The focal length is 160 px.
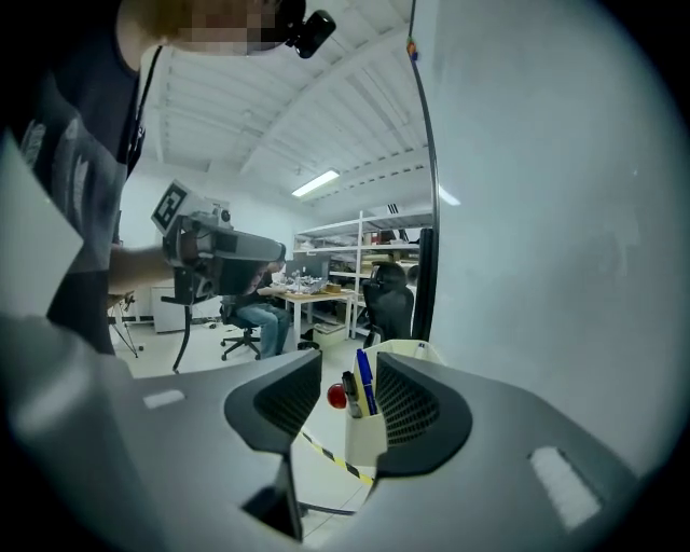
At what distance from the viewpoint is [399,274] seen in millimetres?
954

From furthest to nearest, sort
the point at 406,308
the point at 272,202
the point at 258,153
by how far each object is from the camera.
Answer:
the point at 272,202
the point at 258,153
the point at 406,308

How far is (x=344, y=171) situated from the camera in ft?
8.57

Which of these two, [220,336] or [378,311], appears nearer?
[378,311]

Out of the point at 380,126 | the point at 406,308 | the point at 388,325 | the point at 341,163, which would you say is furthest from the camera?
the point at 341,163

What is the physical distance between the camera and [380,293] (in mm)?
1093

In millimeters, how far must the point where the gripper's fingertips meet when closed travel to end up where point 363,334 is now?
2216

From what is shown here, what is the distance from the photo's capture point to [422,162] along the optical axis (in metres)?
1.87

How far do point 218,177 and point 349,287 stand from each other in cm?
291.5

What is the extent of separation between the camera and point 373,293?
1.15 metres

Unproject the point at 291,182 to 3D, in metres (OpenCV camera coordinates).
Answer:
(-1.157, -1.868, 3.034)

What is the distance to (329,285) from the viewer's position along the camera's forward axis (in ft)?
6.63

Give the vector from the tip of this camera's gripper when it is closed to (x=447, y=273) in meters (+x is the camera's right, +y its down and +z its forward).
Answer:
(0.128, -0.052, 0.072)

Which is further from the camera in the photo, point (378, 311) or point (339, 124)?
point (339, 124)

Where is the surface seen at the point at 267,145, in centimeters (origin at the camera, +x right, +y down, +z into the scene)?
(-102.3, -164.5, 165.7)

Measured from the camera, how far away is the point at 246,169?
216.8cm

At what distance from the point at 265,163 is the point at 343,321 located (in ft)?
9.66

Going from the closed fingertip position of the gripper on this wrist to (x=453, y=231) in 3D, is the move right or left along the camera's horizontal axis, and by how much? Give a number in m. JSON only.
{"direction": "right", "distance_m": 0.130}

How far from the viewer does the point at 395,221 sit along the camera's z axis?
7.076ft

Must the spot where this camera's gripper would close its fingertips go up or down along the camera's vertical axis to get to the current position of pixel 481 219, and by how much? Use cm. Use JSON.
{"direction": "up", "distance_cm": 10.3}

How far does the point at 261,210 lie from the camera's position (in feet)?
8.99

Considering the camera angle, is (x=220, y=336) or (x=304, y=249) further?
(x=304, y=249)

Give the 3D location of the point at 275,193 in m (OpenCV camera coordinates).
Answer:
(-1.443, -1.591, 2.928)

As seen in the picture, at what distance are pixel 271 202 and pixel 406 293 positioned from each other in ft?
10.13

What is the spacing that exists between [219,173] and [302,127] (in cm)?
165.8

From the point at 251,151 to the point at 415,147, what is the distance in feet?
7.64

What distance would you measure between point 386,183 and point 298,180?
173.3cm
